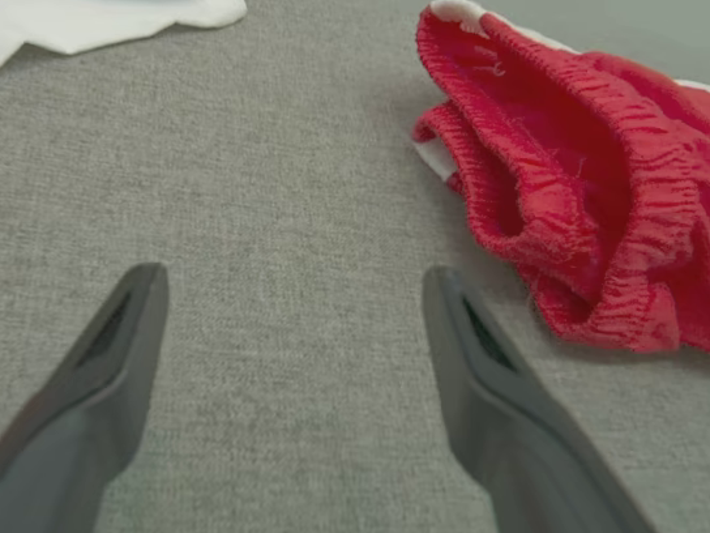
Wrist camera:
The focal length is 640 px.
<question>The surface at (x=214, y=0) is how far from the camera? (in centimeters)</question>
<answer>23.3 centimeters.</answer>
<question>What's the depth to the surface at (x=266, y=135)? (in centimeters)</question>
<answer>20.3 centimeters.</answer>
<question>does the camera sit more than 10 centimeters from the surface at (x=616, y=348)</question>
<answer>Yes.</answer>
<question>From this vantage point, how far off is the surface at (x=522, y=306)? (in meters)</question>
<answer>0.197 meters.</answer>
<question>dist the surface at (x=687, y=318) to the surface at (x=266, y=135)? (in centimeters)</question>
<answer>13.7 centimeters.</answer>
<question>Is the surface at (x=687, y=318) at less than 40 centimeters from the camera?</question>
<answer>Yes.</answer>
